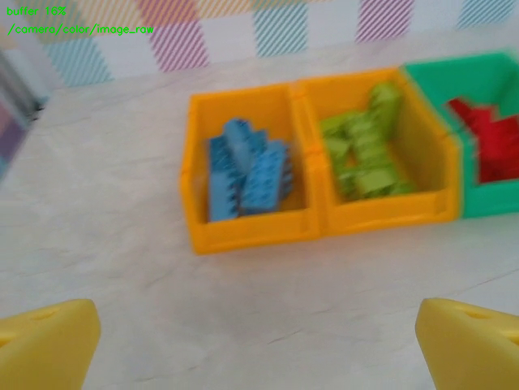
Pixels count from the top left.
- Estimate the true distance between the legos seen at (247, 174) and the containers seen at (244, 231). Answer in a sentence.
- The actual distance between the legos seen at (247, 174) and the containers seen at (244, 231) is close to 8 cm.
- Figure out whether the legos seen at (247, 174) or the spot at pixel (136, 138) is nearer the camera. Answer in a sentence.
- Of the spot at pixel (136, 138) and the legos seen at (247, 174), the one in front from the camera's view is the legos seen at (247, 174).
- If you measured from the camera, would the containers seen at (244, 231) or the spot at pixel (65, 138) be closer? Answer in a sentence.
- Looking at the containers seen at (244, 231) and the spot at pixel (65, 138), what sits nearer the lens is the containers seen at (244, 231).
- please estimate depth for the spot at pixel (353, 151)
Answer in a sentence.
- The distance from the camera to the spot at pixel (353, 151) is 36 cm.
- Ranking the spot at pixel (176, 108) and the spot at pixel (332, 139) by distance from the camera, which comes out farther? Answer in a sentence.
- Depth comparison of the spot at pixel (176, 108) and the spot at pixel (332, 139): the farther is the spot at pixel (176, 108).
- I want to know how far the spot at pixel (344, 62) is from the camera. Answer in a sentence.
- The estimated depth of the spot at pixel (344, 62) from the camera is 52 cm.
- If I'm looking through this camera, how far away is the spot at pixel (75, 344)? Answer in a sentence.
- Seen from the camera, the spot at pixel (75, 344) lies at a depth of 8 cm.
